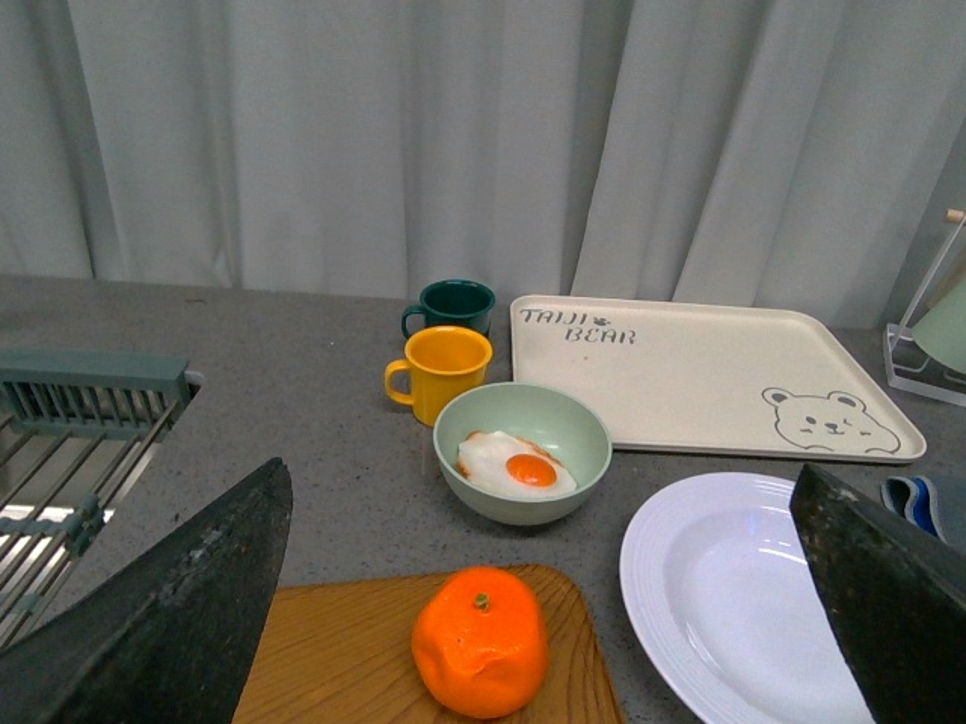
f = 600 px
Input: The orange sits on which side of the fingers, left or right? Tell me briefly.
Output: Left for the orange.
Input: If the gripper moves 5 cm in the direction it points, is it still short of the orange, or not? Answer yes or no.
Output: Yes
